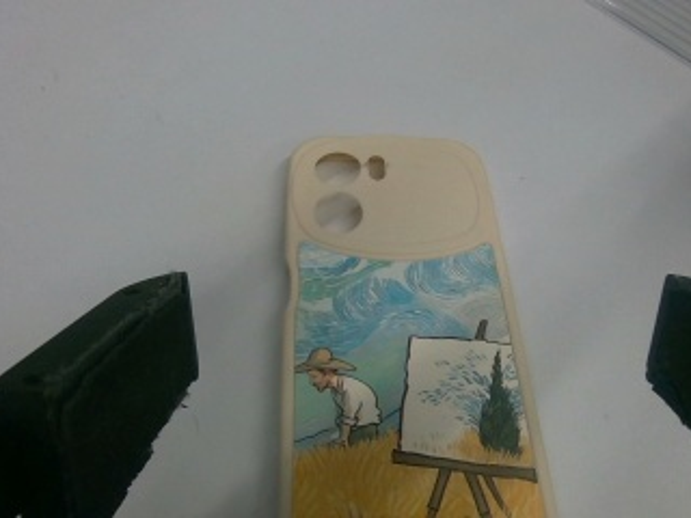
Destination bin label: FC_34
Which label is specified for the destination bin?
The destination bin label is FC_34.
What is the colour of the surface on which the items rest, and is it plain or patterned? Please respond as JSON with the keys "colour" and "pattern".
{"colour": "white", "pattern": "plain"}
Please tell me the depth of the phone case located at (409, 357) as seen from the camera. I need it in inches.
about 6.0 inches
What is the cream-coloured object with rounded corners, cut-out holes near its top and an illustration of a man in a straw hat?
A phone case
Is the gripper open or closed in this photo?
The gripper is open.
